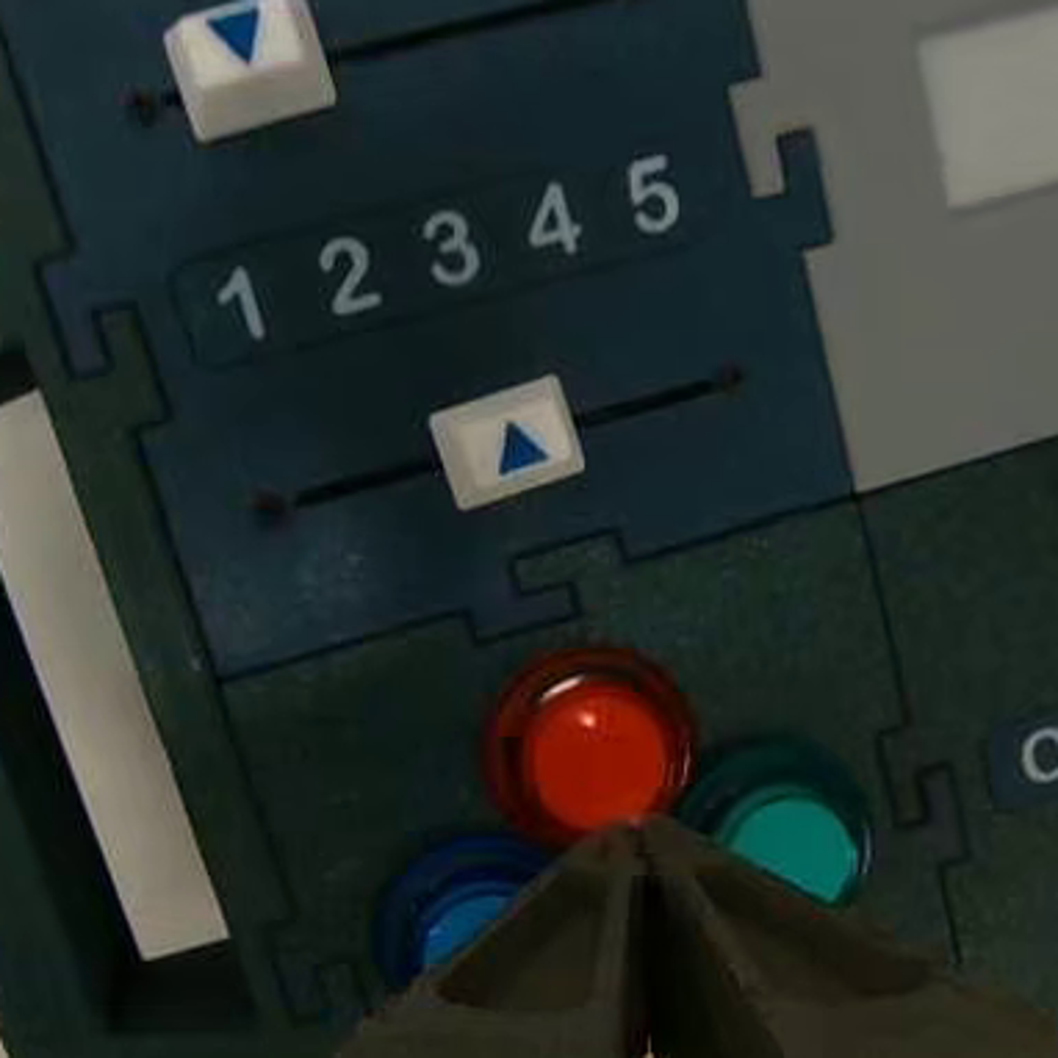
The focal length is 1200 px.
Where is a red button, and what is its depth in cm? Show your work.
Location: (594, 746)
Opposite edges: (482, 773), (687, 707)
Size in pixels = √((687 − 482)² + (773 − 707)²) = 215 px
Physical size ≈ 3.2 cm
Depth = focal length × physical size / size in pixels = 1200 × 3.2 / 215 = 17.9 cm
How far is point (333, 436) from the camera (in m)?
0.169
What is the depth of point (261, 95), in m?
0.151
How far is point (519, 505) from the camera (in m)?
0.174
